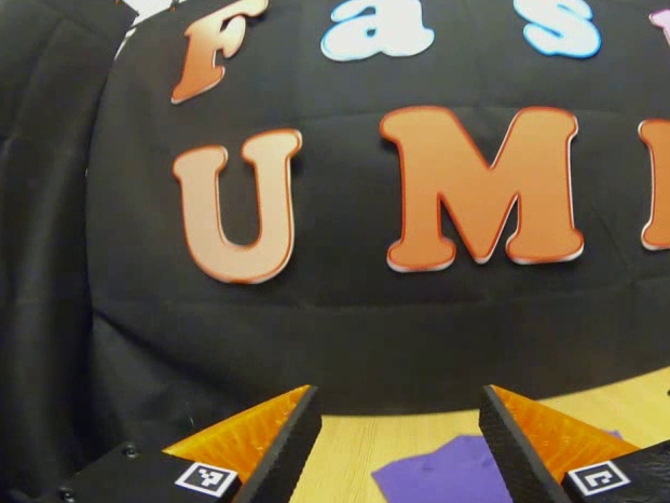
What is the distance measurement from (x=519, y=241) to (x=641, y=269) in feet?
1.01

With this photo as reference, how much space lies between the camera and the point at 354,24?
1.907 ft

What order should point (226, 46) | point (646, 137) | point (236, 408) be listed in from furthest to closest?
point (236, 408) > point (226, 46) > point (646, 137)

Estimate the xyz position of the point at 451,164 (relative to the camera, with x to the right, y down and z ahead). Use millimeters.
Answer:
(199, -174, 560)

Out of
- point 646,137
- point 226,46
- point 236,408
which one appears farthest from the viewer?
point 236,408

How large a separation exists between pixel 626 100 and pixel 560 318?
0.55 m

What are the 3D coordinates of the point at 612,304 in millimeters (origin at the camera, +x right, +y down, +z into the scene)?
(571, 135, 544)

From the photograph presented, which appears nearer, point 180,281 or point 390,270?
point 390,270

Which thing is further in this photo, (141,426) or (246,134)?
(141,426)

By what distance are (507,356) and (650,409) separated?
393 millimetres

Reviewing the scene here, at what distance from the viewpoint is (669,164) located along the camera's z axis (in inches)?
17.07

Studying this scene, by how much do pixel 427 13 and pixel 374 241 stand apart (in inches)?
21.89

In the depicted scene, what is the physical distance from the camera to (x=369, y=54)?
58.4 cm

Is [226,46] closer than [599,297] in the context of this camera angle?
No

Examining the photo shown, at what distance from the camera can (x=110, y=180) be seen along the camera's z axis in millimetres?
783

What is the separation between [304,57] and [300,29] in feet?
0.32

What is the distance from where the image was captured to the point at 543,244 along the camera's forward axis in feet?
1.78

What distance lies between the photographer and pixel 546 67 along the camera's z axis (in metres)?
0.49

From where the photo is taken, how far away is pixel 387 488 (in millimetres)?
462

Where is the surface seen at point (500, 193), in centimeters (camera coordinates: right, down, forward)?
(28.6, -11.6, 54.6)

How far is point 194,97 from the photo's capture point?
0.70 metres

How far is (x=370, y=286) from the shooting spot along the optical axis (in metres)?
0.65

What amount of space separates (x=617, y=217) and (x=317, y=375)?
736mm
